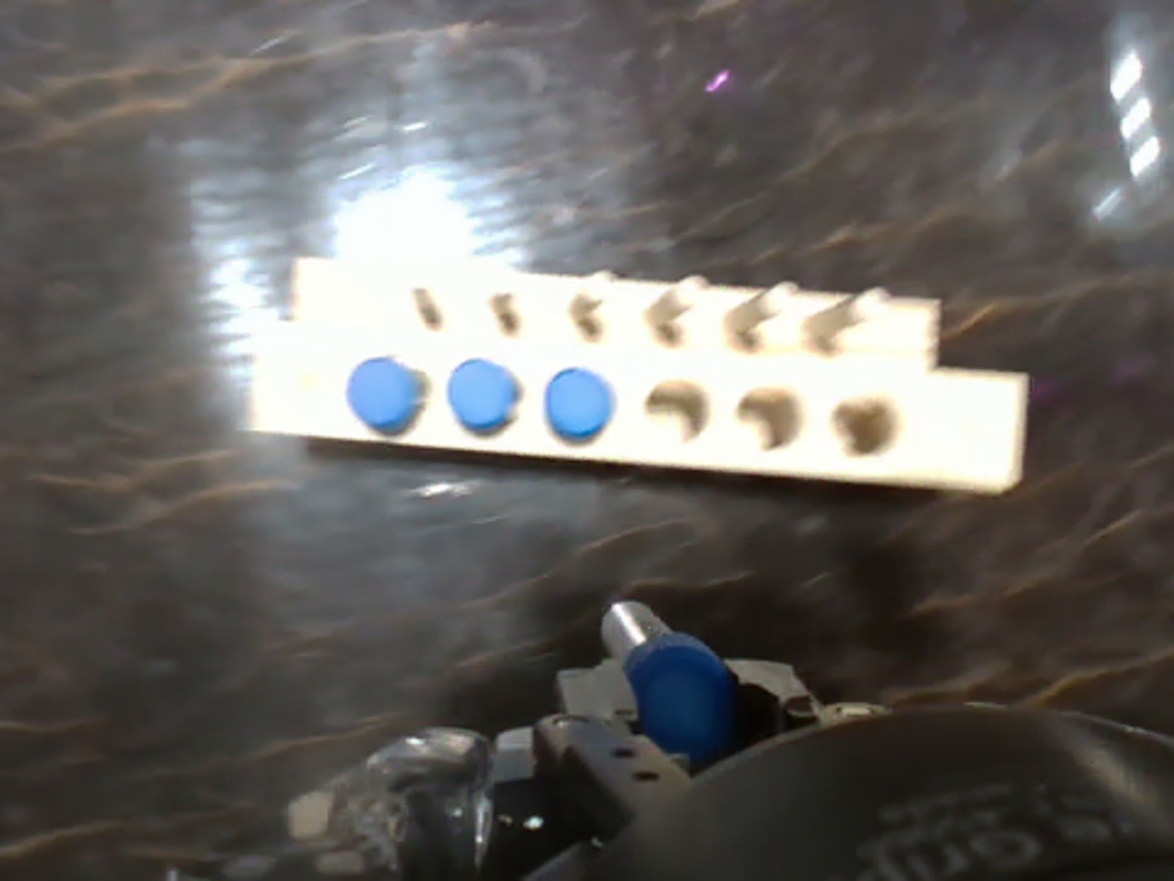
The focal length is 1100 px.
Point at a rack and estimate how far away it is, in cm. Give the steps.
Pixel: (955, 422)
Endpoints: (266, 339), (1024, 399)
Span in pixels = √((1024 - 266)² + (399 - 339)²) = 760 px
Physical span ≈ 23.4 cm
Distance from the camera = focal length · physical span / span in pixels = 1100 · 23.4 / 760 = 33.9 cm
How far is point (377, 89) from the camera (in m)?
0.42
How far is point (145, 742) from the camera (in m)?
0.43
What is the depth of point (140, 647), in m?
0.43
